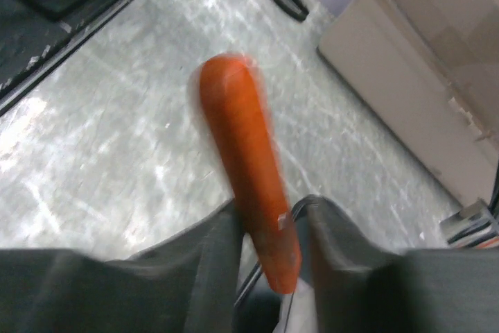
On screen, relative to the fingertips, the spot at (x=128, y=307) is lower.
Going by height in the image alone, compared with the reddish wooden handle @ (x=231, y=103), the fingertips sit lower.
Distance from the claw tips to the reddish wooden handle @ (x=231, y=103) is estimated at 2.9in.
